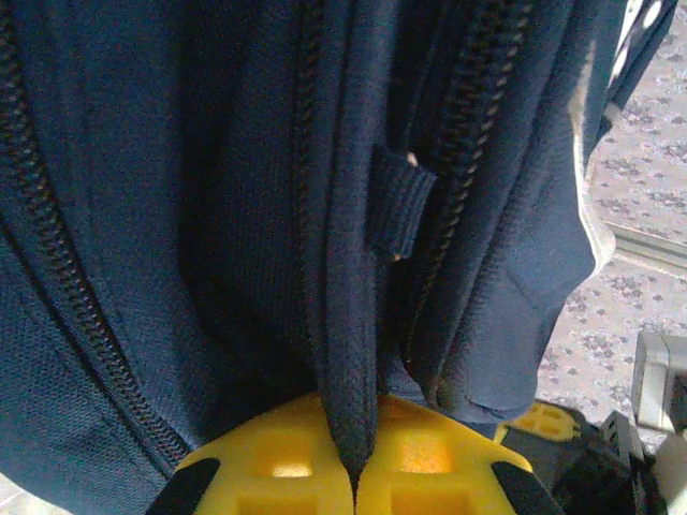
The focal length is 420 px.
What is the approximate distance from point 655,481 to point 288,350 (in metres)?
0.183

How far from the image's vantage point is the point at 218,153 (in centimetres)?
7.4

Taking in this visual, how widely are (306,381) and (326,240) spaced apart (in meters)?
0.039

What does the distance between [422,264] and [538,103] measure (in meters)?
0.031

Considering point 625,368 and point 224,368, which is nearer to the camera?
point 224,368

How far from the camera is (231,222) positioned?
77mm

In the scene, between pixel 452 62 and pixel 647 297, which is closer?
pixel 452 62

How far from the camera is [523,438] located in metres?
0.209

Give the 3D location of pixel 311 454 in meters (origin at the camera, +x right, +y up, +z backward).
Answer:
(-0.005, -0.031, -0.067)

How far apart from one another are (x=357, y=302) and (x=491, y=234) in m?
0.025

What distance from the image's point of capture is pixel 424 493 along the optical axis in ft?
0.188

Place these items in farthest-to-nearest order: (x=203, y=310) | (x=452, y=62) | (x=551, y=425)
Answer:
1. (x=551, y=425)
2. (x=203, y=310)
3. (x=452, y=62)

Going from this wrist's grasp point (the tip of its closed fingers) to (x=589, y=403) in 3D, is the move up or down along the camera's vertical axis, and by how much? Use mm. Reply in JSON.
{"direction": "down", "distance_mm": 205}

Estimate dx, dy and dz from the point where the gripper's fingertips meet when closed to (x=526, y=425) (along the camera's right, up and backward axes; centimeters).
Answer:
(9.2, -5.0, -11.8)

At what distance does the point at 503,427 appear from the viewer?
21.3cm

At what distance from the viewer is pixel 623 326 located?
2.296 feet

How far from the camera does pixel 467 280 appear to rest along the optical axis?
0.239ft

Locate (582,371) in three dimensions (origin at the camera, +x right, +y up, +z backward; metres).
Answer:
(0.406, -0.192, -0.701)

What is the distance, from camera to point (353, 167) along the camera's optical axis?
62 millimetres

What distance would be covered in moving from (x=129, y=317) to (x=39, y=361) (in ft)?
0.068

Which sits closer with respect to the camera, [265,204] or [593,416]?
[265,204]

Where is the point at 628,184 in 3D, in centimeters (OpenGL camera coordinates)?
(41.9, 10.7, -60.8)

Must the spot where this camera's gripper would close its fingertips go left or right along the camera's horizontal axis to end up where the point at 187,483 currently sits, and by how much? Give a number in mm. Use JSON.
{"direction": "left", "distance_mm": 23}

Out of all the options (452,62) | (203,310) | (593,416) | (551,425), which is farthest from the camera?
(593,416)

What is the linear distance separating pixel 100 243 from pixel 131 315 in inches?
0.60

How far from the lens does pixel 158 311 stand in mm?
80

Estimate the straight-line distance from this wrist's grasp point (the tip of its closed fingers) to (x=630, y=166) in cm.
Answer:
64.6
